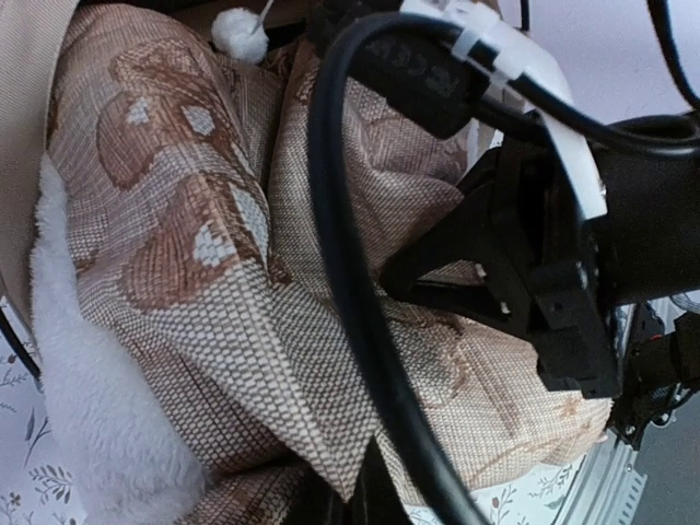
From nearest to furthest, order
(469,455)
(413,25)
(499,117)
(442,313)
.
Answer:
(413,25) → (499,117) → (469,455) → (442,313)

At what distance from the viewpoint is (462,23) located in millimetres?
68

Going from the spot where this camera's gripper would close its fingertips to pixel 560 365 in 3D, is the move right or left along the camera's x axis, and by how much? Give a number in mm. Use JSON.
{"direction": "right", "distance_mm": 66}

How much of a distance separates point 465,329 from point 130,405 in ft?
0.446

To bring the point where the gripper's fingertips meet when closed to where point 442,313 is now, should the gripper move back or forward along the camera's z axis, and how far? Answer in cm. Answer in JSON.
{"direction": "forward", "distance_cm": 7.2}

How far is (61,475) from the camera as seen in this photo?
0.623ft

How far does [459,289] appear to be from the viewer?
0.512 ft

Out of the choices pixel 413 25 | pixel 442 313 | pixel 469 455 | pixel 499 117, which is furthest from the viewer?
pixel 442 313

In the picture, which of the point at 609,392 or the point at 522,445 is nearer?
the point at 609,392

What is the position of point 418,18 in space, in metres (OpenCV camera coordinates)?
(0.016, -0.052, 0.069)

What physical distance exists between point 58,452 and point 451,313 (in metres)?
0.293

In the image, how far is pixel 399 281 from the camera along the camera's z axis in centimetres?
15.7

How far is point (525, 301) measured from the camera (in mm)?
113

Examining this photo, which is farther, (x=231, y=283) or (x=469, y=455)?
(x=469, y=455)

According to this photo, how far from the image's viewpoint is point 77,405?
0.280 feet

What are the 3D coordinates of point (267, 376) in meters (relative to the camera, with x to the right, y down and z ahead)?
(-0.016, 0.025, 0.073)

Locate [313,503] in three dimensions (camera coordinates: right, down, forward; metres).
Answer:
(-0.006, 0.047, 0.060)

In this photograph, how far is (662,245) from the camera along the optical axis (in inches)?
3.02

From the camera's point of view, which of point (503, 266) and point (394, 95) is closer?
point (394, 95)

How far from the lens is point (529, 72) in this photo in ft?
0.224

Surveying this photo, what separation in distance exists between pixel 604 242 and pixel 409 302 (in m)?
0.092

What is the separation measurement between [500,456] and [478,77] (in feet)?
0.475

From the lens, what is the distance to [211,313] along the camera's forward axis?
0.257ft

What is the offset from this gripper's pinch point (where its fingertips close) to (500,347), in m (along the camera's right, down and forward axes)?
(0.067, -0.012, 0.058)

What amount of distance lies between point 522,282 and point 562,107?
5.7 centimetres

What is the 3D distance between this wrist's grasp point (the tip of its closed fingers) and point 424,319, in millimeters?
83
